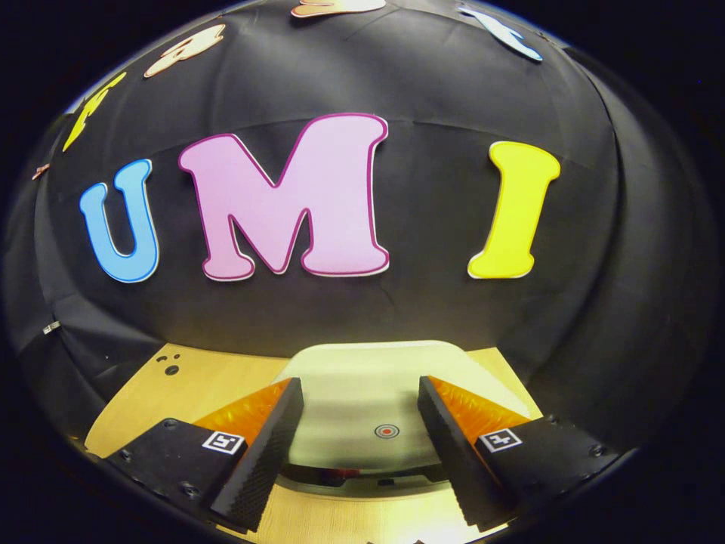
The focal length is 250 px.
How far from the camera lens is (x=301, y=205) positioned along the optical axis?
1.117 feet

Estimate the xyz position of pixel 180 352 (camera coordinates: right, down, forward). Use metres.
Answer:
(-0.608, 0.298, 0.597)

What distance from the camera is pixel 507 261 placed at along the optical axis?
396 millimetres

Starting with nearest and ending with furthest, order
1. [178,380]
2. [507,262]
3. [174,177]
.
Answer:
[174,177] → [507,262] → [178,380]

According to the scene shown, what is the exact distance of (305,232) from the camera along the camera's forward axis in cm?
36.5

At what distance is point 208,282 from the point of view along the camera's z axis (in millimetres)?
411

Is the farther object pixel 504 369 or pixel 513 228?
pixel 504 369

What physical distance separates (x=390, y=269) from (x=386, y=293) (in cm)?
5.6

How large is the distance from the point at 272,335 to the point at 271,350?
0.233 feet

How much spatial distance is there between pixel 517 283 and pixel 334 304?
37.3 centimetres

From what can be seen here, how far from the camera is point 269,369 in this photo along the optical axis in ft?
1.859

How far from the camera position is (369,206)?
0.346 m

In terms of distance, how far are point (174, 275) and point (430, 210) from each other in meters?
0.509

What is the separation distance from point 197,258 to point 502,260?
0.566 m

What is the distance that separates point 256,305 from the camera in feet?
1.475

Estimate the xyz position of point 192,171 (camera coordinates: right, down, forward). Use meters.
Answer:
(-0.277, -0.191, 0.292)

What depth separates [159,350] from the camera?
589 millimetres

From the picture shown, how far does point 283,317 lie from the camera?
47.0cm

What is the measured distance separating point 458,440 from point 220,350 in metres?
0.713

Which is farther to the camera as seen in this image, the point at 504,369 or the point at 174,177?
the point at 504,369

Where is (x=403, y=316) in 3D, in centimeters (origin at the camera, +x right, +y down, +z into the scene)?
(8.2, 10.0, 46.8)

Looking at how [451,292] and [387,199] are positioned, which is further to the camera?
[451,292]

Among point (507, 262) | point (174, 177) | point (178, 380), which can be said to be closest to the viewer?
point (174, 177)
